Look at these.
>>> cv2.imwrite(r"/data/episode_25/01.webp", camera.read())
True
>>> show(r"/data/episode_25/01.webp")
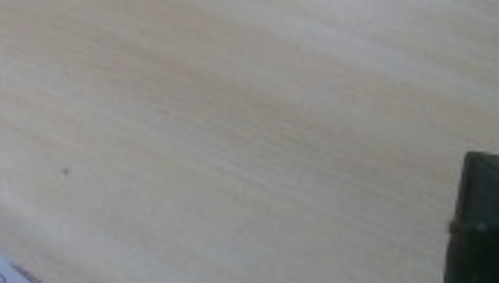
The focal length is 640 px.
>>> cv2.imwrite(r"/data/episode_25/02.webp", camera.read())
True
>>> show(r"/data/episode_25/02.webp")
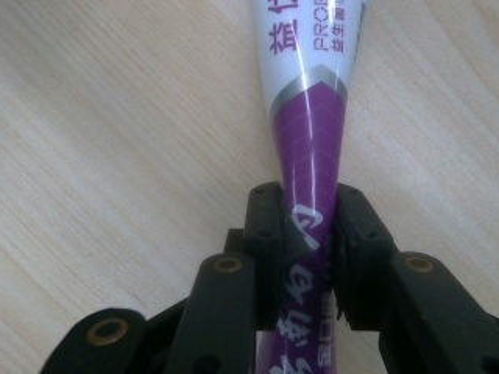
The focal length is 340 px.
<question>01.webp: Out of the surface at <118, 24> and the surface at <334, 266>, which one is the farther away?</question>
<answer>surface at <118, 24></answer>
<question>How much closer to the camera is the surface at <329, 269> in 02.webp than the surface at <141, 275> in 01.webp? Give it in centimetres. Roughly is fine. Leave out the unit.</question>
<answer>7</answer>
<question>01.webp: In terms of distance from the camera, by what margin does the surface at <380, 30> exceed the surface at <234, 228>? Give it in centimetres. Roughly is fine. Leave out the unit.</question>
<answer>4</answer>
